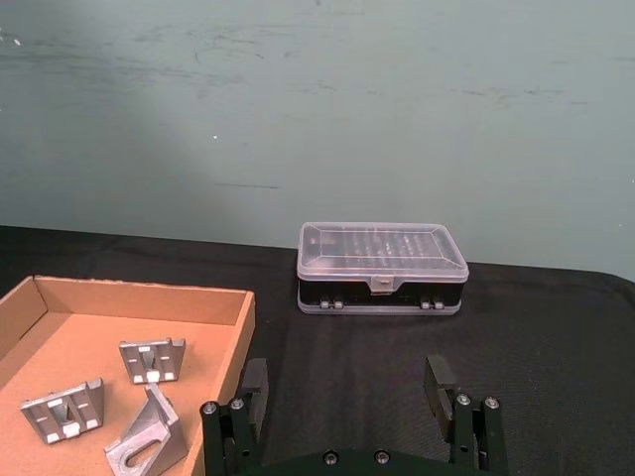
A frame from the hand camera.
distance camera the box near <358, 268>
34.8 cm.
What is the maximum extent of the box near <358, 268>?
15.5 cm.
